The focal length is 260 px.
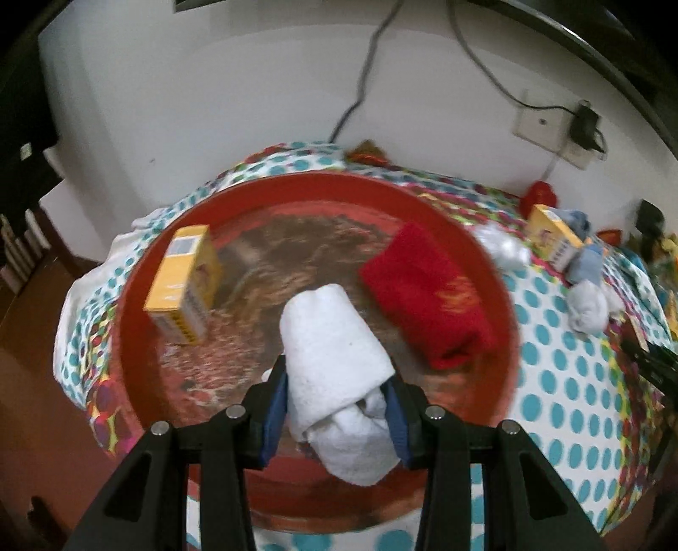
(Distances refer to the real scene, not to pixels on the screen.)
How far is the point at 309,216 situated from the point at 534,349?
10.85 inches

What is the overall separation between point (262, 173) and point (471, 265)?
27.6 cm

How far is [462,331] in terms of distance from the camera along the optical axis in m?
0.15

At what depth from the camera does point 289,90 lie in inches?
12.59

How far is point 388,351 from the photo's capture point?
188mm

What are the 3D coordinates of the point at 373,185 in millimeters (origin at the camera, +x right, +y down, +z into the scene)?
(45, -121, 276)

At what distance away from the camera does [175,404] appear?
0.15 meters

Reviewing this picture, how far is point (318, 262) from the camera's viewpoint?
24.3 centimetres

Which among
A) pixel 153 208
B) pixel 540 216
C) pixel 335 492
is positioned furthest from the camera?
pixel 153 208

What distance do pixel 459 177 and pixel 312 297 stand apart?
1.312ft

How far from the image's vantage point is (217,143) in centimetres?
41.5

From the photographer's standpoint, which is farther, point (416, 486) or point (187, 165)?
point (187, 165)

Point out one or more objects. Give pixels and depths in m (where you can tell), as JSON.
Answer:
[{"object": "rolled white sock", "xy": [334, 364], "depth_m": 0.095}, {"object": "dotted tablecloth", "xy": [563, 381]}, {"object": "yellow box", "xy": [184, 281], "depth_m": 0.158}, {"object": "round red tray", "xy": [506, 296], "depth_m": 0.178}, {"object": "folded red sock", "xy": [428, 296], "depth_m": 0.170}]

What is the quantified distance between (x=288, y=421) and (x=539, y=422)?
20.2 cm

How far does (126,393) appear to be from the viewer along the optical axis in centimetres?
11.6

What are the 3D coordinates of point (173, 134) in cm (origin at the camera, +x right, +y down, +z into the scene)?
(-34.5, -33.7, 40.2)

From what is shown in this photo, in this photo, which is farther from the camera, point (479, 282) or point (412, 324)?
point (479, 282)

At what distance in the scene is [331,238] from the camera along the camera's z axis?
0.867 feet
